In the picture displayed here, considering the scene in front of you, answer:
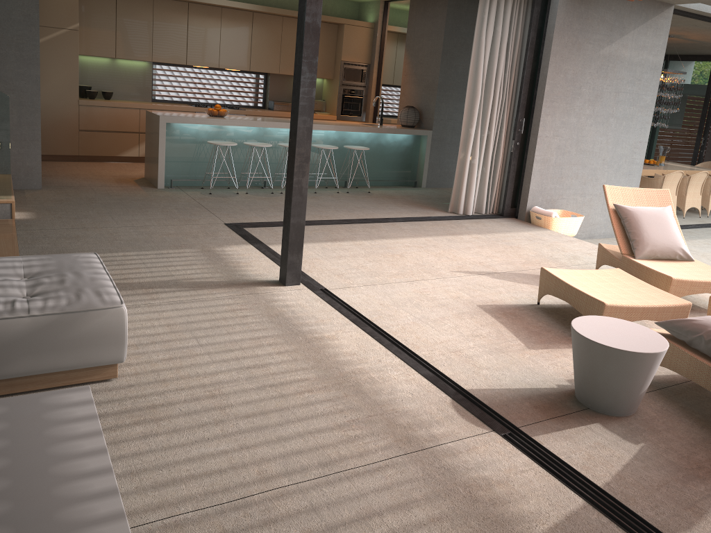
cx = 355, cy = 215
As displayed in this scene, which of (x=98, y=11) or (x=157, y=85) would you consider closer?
(x=98, y=11)

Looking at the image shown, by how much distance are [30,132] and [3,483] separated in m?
5.83

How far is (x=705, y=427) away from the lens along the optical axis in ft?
10.2

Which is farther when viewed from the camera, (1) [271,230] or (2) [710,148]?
(2) [710,148]

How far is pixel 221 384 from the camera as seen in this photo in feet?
9.95

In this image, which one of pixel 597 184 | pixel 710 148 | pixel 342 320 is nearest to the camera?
pixel 342 320

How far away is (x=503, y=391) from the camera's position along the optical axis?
3275 mm

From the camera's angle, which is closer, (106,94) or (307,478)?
(307,478)

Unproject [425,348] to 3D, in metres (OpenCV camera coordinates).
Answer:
(0.43, 0.81, 3.72)

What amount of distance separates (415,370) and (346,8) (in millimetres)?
9094

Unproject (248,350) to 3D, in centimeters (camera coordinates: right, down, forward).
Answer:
(-60, 76, 343)

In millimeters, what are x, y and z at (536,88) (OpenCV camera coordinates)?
(2260, -1582, 7667)

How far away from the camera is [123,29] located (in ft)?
29.8

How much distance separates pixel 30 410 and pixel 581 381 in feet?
8.35

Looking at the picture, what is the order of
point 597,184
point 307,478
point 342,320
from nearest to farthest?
1. point 307,478
2. point 342,320
3. point 597,184

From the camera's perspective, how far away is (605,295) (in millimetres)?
4179

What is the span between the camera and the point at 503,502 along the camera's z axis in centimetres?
235

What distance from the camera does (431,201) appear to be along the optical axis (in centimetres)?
853

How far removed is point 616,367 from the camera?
9.90 ft

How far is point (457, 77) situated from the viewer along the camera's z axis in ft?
31.2

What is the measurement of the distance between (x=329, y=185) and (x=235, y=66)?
2.75m

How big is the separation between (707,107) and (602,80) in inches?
343

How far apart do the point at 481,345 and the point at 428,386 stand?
0.77 metres
